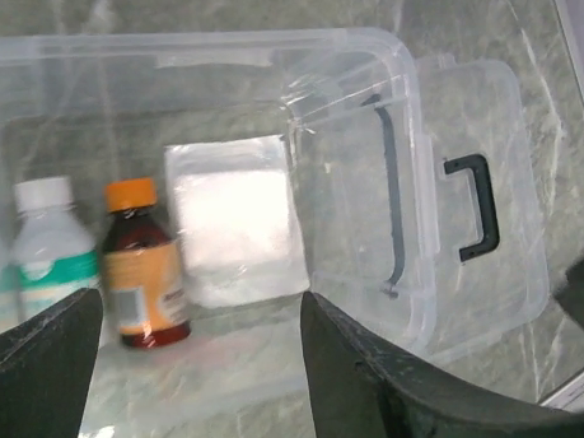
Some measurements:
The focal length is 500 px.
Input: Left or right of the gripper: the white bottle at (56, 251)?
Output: Left, judging by the image.
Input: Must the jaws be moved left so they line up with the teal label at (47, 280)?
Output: yes
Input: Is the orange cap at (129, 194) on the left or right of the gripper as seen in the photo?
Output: My answer: left.
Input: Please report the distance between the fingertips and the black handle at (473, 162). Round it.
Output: The fingertips are 31 cm from the black handle at (473, 162).
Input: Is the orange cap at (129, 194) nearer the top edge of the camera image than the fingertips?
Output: Yes.
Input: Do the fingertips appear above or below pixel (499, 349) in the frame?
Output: The fingertips appear above pixel (499, 349) in the frame.
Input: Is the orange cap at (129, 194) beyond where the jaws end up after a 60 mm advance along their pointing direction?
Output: yes
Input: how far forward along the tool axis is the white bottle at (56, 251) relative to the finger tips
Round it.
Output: About 9 cm.
